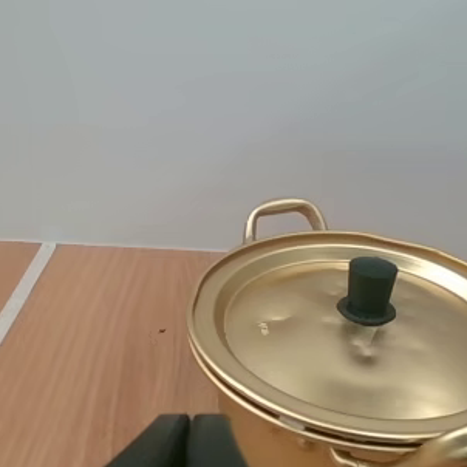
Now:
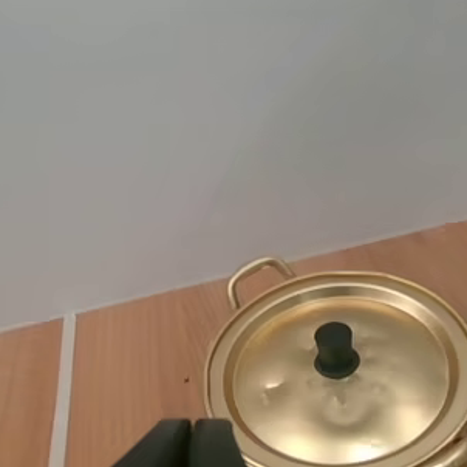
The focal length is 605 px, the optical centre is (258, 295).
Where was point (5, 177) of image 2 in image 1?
[34, 46]
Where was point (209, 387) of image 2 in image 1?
[195, 305]
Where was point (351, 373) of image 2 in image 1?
[382, 324]
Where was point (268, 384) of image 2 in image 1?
[272, 316]
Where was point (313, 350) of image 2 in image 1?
[338, 293]
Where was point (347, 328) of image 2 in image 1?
[391, 266]
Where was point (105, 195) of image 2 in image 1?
[136, 106]
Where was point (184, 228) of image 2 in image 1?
[210, 176]
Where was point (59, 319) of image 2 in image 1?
[37, 243]
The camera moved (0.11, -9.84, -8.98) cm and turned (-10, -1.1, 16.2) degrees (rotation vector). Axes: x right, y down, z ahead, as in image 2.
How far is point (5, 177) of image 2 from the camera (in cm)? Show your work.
Same point in image 1: (34, 46)
Lens distortion: small
With the camera's turn undone = (34, 46) rotated by (10, 1.1, -16.2) degrees = (-51, -4)
Parallax in y = -4 - 177 = -181 px
Pixels from centre = -4 - 295 = -299 px
Depth = (focal length · move down - pixels from centre · move ahead) / parallax = (605 · (-9.84) - (-299) · (-8.98)) / (-181) = (-5953.2 - 2685.02) / (-181) = -8638.22 / (-181) = 47.7 cm
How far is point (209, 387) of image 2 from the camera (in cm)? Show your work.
Same point in image 1: (195, 305)
Lens distortion: small
With the camera's turn undone = (195, 305) rotated by (10, 1.1, -16.2) degrees = (196, 216)
Parallax in y = 216 - 387 = -171 px
Pixels from centre = 216 - 295 = -79 px
Depth = (focal length · move down - pixels from centre · move ahead) / parallax = (605 · (-9.84) - (-79) · (-8.98)) / (-171) = (-5953.2 - 709.42) / (-171) = -6662.62 / (-171) = 39.0 cm
